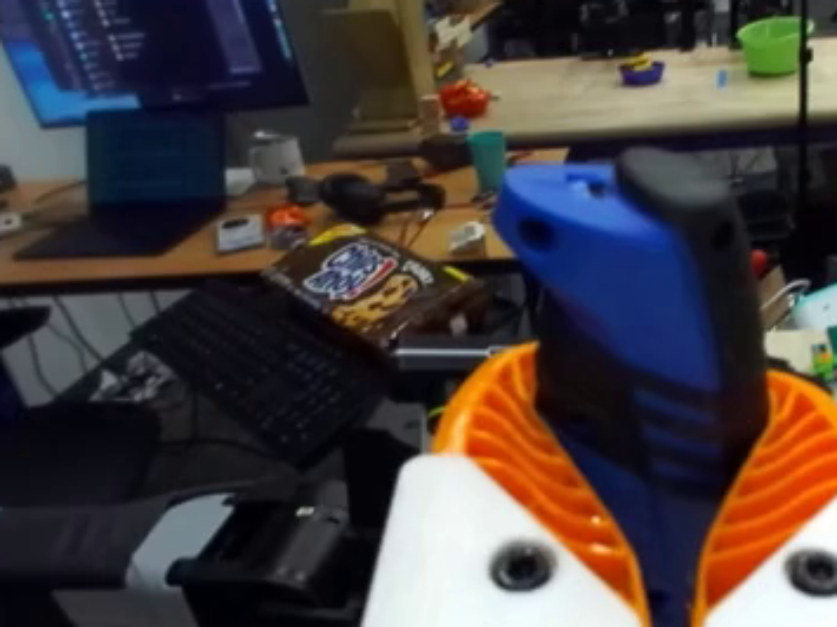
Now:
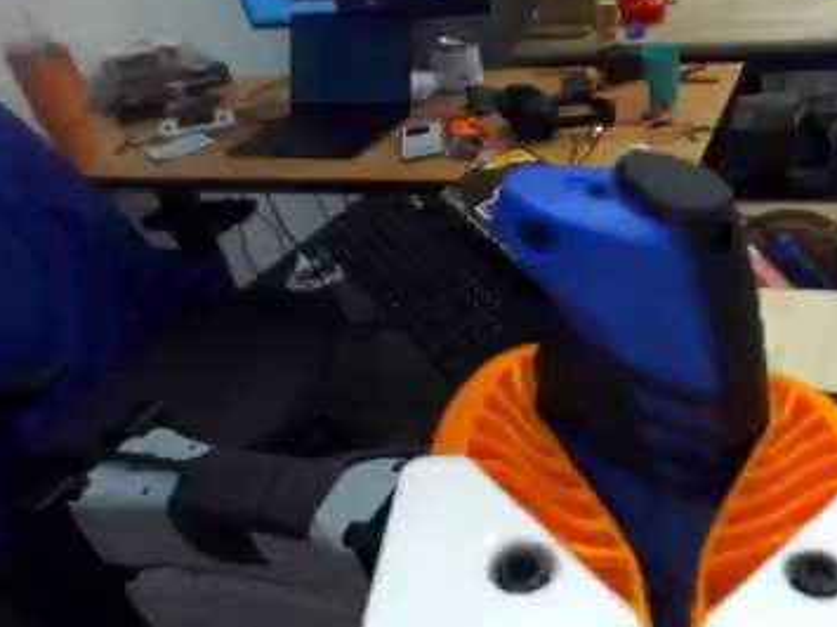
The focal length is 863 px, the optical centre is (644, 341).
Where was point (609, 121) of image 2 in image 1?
[438, 205]
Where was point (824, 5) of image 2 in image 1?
[638, 97]
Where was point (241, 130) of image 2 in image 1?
[29, 234]
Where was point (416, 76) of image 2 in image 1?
[230, 172]
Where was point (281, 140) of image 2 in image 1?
[77, 240]
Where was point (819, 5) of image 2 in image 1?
[634, 97]
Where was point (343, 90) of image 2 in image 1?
[149, 188]
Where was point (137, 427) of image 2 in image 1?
out of view
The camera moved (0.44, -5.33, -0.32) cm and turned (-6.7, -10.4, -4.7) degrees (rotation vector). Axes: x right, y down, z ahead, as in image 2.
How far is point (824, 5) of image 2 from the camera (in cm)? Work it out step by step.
Match in image 1: (638, 97)
Lens distortion: small
Corrected for the turn = (638, 97) rotated by (6.7, 10.4, 4.7) degrees = (825, -15)
Parallax in y = -15 - 5 = -20 px
Pixels from centre = -15 - 341 = -356 px
Depth = (focal length * move down - pixels from centre * move ahead) / parallax = (863 * (-5.33) - (-356) * (-0.32)) / (-20) = (-4599.79 - 113.92) / (-20) = -4713.71 / (-20) = 235.7 cm
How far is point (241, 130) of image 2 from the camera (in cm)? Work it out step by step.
Match in image 1: (29, 234)
Lens distortion: small
Corrected for the turn = (29, 234) rotated by (6.7, 10.4, 4.7) degrees = (243, 105)
Parallax in y = 105 - 130 = -25 px
Pixels from centre = 105 - 341 = -236 px
Depth = (focal length * move down - pixels from centre * move ahead) / parallax = (863 * (-5.33) - (-236) * (-0.32)) / (-25) = (-4599.79 - 75.52) / (-25) = -4675.31 / (-25) = 187.0 cm
